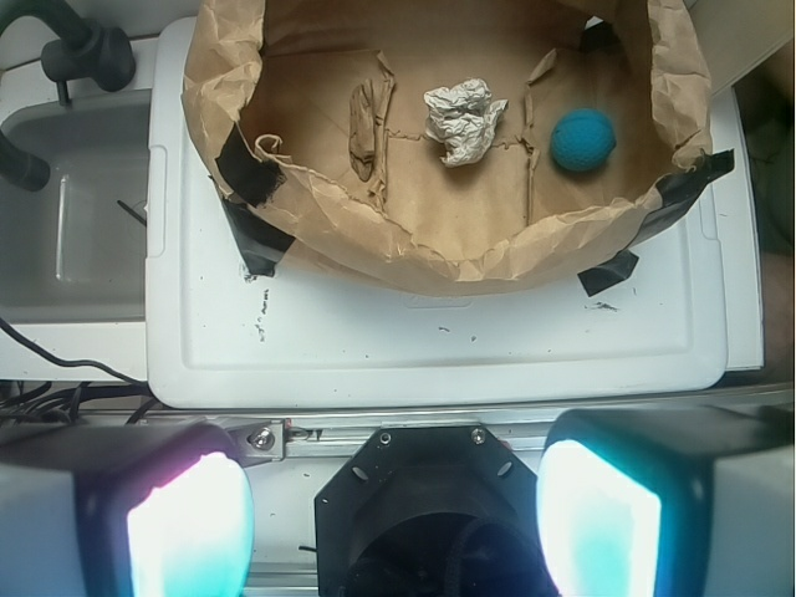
Edge to edge, the teal ball spans 3.9 cm.
The camera sees the teal ball at a depth of 25.2 cm.
